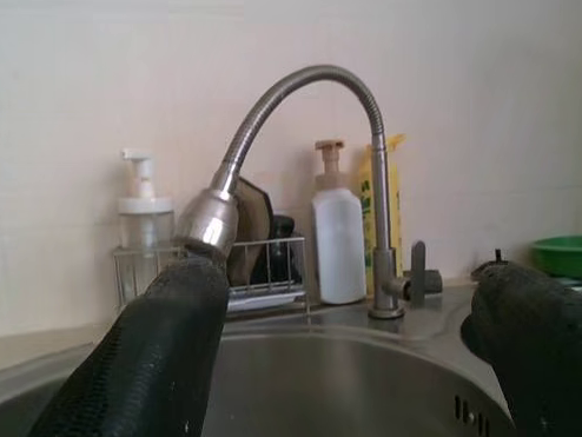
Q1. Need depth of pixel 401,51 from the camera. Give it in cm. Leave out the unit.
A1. 61

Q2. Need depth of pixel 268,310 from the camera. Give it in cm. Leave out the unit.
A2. 52

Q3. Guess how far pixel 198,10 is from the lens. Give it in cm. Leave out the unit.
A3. 55

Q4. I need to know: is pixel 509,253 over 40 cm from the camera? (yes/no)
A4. Yes

